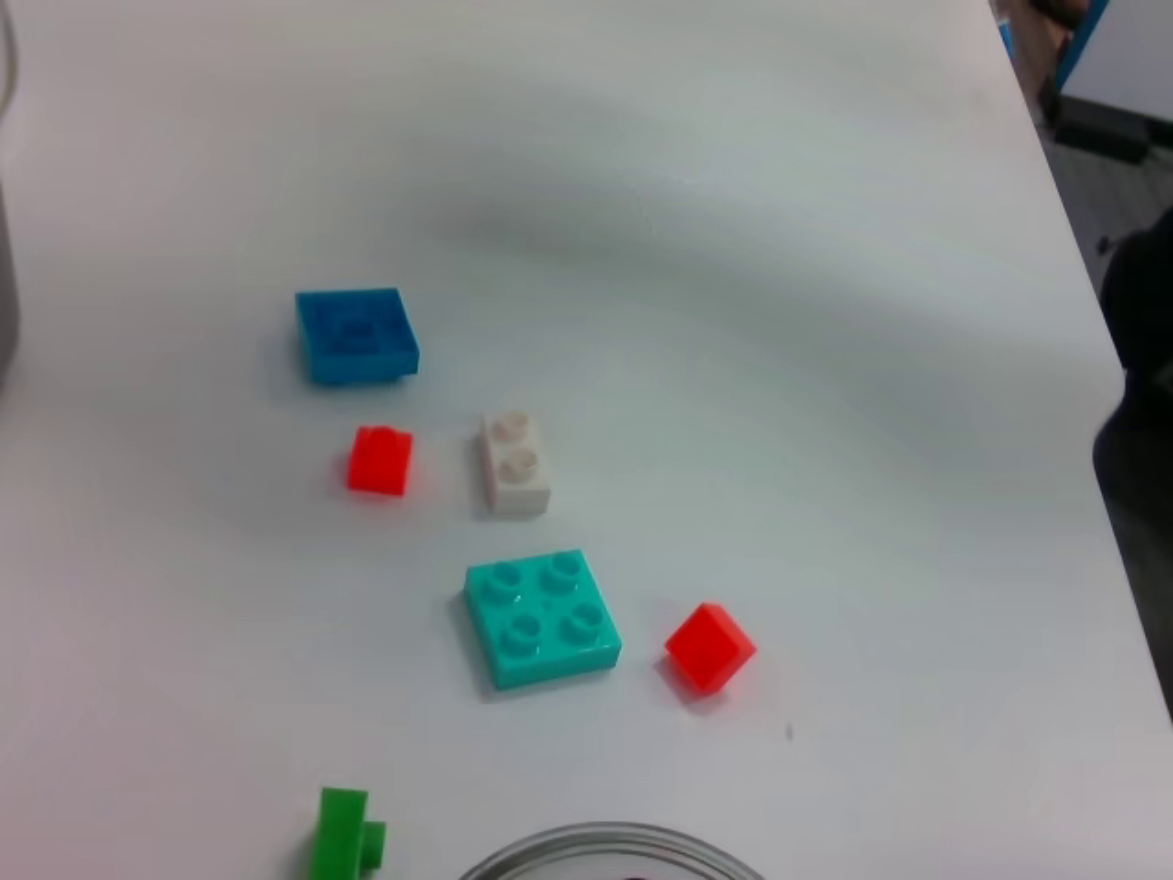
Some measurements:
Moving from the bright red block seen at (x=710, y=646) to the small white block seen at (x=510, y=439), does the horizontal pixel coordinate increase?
No.

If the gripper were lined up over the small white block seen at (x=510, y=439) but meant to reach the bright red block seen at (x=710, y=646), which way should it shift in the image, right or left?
Right.

